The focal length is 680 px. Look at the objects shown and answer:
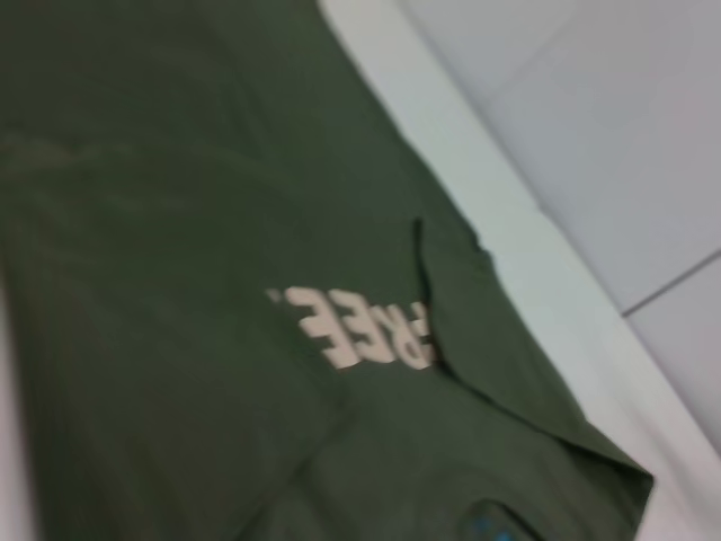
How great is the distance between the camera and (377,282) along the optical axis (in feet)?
1.513

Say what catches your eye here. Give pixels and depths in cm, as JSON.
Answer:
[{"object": "shirt", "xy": [169, 227], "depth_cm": 33.6}]

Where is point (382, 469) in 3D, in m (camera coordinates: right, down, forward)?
(0.014, 0.095, 0.336)

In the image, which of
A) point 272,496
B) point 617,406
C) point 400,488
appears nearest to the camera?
point 272,496

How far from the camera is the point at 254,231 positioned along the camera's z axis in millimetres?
391

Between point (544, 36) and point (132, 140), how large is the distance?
2.431 feet

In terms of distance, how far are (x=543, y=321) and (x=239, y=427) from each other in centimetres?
43.3

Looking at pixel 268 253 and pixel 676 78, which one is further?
pixel 676 78

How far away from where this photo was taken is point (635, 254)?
2.830 ft

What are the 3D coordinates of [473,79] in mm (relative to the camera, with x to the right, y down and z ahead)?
(176, -285, 1007)

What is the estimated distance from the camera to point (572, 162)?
3.002 feet

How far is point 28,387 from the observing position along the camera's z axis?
23.1 centimetres

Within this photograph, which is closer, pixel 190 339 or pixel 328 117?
pixel 190 339

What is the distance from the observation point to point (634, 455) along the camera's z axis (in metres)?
0.604

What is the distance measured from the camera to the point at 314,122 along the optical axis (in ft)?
1.828

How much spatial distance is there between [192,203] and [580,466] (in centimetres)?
33.1

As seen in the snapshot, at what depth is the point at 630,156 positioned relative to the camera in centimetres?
87.2

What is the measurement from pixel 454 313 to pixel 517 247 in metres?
0.254
